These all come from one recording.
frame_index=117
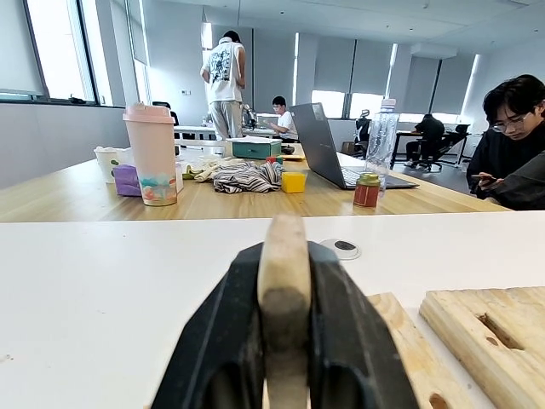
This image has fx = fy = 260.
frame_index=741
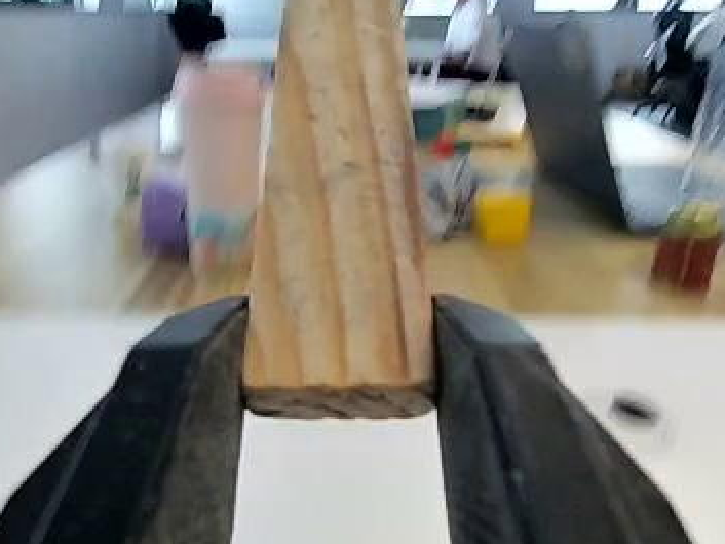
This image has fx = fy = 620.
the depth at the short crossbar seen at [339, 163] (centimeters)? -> 11.0 cm
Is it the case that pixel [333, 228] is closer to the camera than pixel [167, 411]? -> nope
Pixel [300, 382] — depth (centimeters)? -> 9.1 cm
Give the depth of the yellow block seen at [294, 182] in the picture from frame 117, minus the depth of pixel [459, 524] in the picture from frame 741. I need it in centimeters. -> 45.6 cm
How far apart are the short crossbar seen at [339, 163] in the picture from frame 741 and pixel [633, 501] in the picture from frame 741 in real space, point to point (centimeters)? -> 7.0 cm
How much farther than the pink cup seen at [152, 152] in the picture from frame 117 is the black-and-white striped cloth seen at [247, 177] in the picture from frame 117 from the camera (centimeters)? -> 16.3 cm
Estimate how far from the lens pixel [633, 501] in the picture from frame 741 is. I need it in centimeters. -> 6.3 cm
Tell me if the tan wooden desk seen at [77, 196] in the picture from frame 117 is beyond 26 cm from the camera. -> yep
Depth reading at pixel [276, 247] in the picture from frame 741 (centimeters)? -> 10.2 cm
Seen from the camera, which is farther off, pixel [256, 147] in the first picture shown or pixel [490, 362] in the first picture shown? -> pixel [256, 147] in the first picture shown
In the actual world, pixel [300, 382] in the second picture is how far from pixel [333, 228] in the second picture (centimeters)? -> 2.7 cm
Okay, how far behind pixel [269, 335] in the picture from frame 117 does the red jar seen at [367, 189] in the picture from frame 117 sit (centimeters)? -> 39.4 cm
